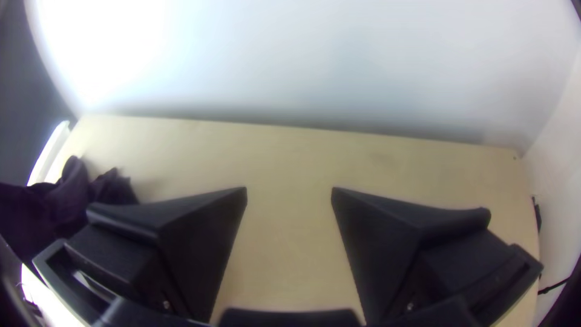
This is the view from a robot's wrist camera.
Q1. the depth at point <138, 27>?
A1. Point <138, 27> appears at a camera distance of 12.6 inches.

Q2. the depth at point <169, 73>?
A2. Point <169, 73> appears at a camera distance of 16.3 inches.

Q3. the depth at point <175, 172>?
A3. Point <175, 172> appears at a camera distance of 10.5 inches.

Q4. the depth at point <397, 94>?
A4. Point <397, 94> appears at a camera distance of 13.7 inches.

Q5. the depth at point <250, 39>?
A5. Point <250, 39> appears at a camera distance of 12.8 inches.

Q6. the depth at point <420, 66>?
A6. Point <420, 66> appears at a camera distance of 11.5 inches.

